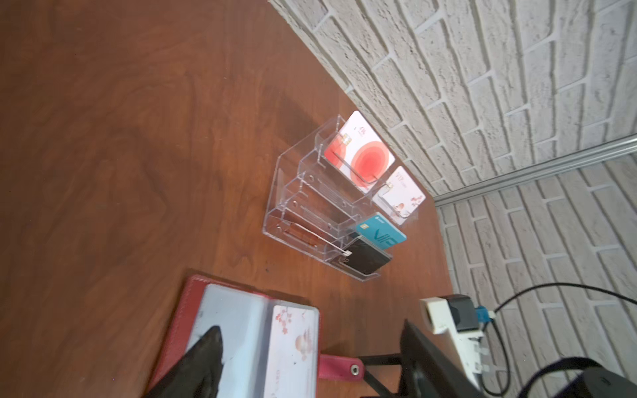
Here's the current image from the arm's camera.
From the wrist camera view, is the teal VIP card located at x=377, y=228 on the gripper's left side? True or false?
Answer:
False
how far is the teal VIP card located at x=377, y=228 in front of gripper along the direction its pointing
Report lengths in cm. Roughly is fine.
Answer:
20 cm
